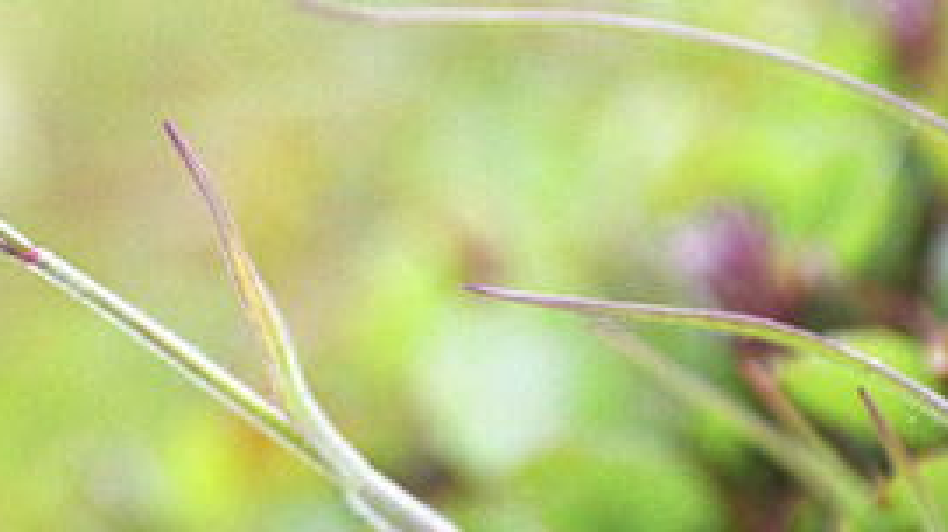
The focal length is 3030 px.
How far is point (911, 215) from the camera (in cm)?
24.3
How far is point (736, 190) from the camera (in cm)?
25.6
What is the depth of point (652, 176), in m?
0.273
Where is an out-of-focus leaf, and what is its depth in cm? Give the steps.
Pixel: (743, 421)
Opposite edges: (596, 323), (862, 502)
Size in pixels = √((862 - 596)² + (502 - 323)²) = 321 px
Physical size ≈ 2.2 cm
Distance from the camera = focal length × physical size / size in pixels = 3030 × 2.2 / 321 = 20.8 cm
